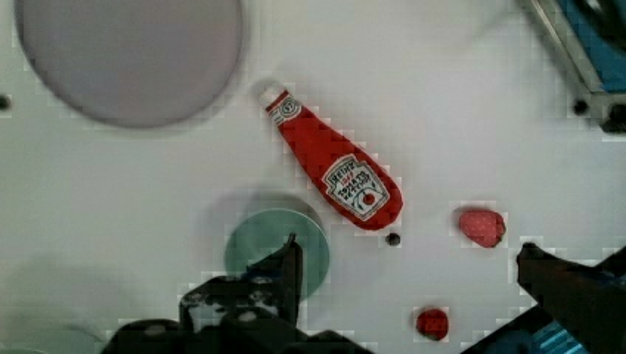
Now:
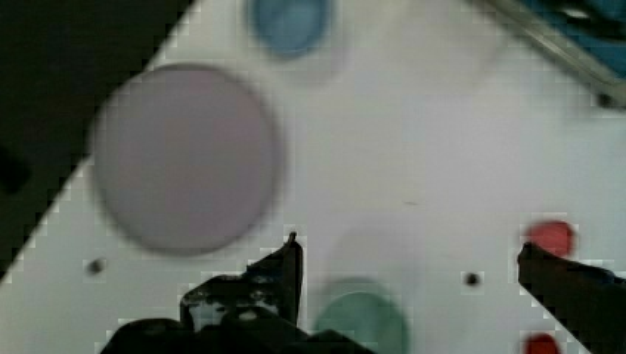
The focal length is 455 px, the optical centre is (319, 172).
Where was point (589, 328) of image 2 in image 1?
on the gripper
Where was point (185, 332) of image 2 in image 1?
on the gripper
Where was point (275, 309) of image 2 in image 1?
on the gripper
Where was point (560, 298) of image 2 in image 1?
on the gripper
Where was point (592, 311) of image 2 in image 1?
on the gripper
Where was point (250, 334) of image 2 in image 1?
on the gripper
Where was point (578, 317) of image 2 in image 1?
on the gripper
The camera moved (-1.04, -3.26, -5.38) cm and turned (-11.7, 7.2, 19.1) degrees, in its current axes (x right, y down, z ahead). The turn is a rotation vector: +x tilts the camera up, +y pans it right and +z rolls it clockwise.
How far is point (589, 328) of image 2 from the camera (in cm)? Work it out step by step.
In image 1: it moves with the camera, so can't triangulate
Estimated depth: about 12.8 cm
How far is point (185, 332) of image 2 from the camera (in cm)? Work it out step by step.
In image 1: it moves with the camera, so can't triangulate
Estimated depth: about 9.7 cm
